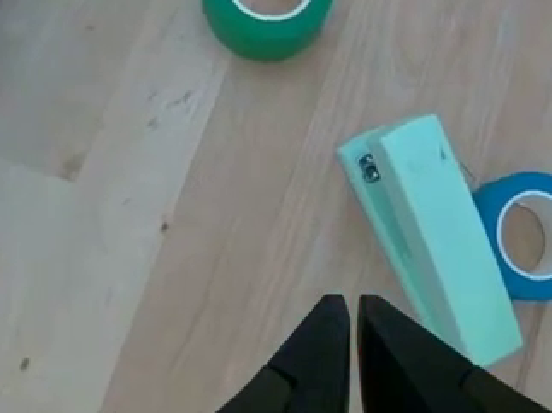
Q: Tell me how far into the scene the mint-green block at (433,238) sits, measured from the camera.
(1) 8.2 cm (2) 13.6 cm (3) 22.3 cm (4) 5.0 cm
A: (3) 22.3 cm
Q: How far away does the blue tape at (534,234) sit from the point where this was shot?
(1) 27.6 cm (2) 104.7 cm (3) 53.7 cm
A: (1) 27.6 cm
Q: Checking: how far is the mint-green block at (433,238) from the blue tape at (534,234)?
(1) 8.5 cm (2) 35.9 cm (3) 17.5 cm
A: (1) 8.5 cm
